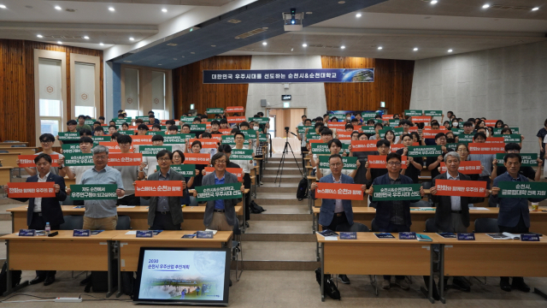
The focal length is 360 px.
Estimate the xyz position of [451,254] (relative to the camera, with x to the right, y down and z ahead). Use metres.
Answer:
(1.97, 1.11, 4.03)

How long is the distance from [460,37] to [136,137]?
1059cm

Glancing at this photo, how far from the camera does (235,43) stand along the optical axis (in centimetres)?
1179

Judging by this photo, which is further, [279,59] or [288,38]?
[279,59]

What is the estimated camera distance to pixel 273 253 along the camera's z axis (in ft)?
17.4

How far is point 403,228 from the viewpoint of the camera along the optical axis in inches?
172

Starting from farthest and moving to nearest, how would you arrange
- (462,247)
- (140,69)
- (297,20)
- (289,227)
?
(140,69), (297,20), (289,227), (462,247)

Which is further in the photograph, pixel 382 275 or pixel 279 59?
pixel 279 59

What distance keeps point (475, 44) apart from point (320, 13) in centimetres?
760

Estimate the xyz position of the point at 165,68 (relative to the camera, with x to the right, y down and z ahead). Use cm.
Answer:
(-481, -382, 1619)

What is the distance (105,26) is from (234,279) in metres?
9.59

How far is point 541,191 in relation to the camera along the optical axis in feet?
13.9

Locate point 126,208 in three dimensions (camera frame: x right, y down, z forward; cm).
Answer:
(-205, 76, 508)

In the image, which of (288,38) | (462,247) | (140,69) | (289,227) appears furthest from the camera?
(140,69)

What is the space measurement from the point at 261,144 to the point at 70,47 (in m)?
9.32

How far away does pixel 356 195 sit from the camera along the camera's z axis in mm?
4203

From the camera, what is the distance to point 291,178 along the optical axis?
849cm

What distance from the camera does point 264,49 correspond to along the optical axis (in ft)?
46.9

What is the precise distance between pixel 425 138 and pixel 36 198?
7449 mm

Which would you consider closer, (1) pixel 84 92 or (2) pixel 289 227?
(2) pixel 289 227

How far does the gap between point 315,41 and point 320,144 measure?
7832 mm

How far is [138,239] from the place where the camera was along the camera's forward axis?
4125mm

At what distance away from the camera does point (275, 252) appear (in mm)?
5344
